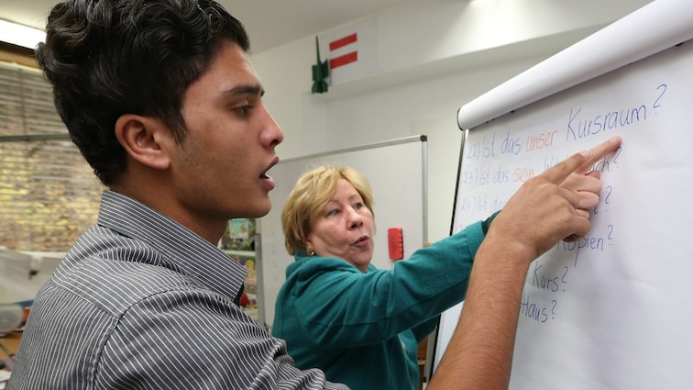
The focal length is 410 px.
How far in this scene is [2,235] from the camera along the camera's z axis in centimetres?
269

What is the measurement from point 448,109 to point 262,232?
168 centimetres

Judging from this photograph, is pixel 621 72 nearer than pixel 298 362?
Yes

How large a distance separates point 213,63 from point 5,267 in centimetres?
232

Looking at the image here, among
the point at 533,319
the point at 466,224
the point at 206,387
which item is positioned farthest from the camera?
the point at 466,224

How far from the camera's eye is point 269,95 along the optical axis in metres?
3.66

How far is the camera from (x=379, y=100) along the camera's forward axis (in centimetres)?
334

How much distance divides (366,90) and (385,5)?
2.27 ft

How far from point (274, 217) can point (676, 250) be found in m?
2.79

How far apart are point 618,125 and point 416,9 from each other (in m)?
2.42

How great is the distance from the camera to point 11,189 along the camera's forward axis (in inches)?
106

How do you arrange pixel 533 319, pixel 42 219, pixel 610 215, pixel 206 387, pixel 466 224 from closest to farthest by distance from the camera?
pixel 206 387 → pixel 610 215 → pixel 533 319 → pixel 466 224 → pixel 42 219

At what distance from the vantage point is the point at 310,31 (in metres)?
3.27

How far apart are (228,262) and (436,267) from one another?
390mm

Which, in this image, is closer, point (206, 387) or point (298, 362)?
point (206, 387)

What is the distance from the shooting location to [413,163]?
7.84ft

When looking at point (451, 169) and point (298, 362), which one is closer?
point (298, 362)

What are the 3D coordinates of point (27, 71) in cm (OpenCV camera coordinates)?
(-219, -85, 285)

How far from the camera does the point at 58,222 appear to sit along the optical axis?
2896 millimetres

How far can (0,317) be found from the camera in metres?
2.06

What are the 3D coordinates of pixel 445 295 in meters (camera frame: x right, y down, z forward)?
(0.19, 0.20, 0.81)

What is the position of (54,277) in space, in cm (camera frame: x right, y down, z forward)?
(-39, 11, 56)

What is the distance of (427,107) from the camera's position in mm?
3077
